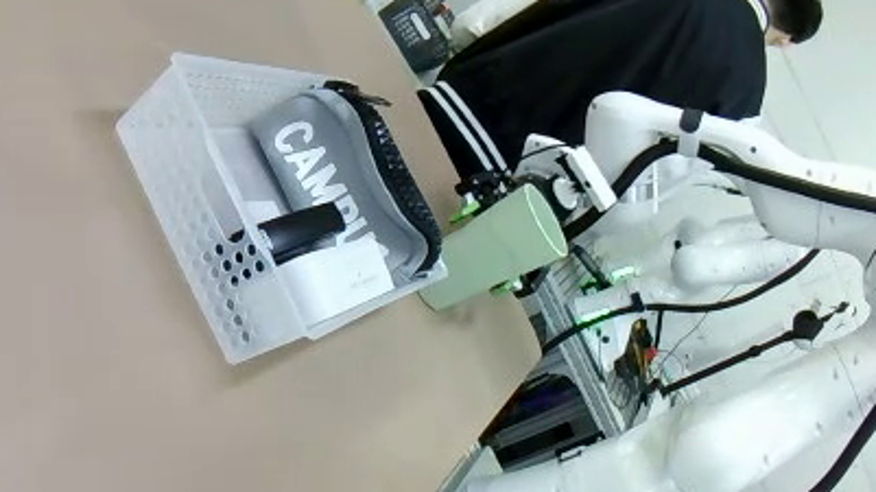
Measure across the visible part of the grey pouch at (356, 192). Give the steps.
Real span: about 18.7 cm
Opposite edges: (306, 92), (401, 283)
Apparent span = sqrt((401 - 306)^2 + (283 - 92)^2) = 213 px
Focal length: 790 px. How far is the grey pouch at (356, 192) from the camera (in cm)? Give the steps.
Depth = focal length * real span / apparent span = 790 * 18.7 / 213 = 69.4 cm
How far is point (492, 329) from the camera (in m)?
1.019
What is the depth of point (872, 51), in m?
2.299
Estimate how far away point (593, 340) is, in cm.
193.9
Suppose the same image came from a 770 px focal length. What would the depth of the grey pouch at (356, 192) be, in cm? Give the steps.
Depth = focal length * real span / apparent span = 770 * 18.7 / 213 = 67.6 cm
